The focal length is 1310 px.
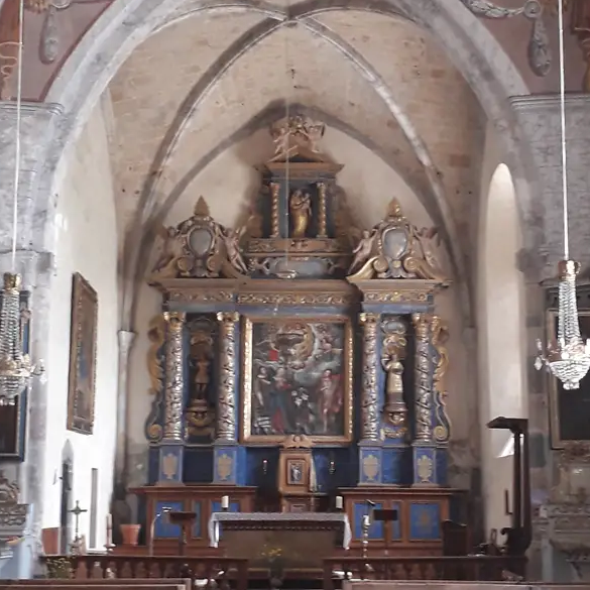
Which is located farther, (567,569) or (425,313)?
(425,313)

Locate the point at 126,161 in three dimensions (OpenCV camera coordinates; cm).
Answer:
(-291, -230, 2257)

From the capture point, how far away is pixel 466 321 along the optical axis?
76.9 feet

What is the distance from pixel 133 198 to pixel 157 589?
45.7 feet

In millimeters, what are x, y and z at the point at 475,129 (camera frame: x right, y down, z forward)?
(3021, -2769, 21876)

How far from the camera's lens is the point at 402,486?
2267 cm

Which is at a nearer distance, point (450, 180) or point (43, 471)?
point (43, 471)

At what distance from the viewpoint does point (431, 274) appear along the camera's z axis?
23.4 metres

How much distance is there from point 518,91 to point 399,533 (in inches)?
364

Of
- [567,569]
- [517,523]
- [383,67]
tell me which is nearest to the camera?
[567,569]

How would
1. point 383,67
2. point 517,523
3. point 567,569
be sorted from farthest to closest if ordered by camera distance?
point 383,67 > point 517,523 > point 567,569

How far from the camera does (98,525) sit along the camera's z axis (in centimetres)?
2147

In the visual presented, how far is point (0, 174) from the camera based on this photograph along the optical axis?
1560 cm

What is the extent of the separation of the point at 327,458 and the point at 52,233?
9.01 metres

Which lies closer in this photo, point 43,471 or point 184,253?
point 43,471

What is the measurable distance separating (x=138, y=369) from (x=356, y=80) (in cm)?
650

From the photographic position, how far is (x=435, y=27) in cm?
1626

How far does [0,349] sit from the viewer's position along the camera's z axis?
1332 cm

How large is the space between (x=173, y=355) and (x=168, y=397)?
2.50 feet

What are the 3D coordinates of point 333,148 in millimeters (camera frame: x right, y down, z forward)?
(716, -2734, 24447)

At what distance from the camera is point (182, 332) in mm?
23565

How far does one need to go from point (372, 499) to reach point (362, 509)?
0.83 feet

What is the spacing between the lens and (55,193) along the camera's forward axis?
15854 millimetres
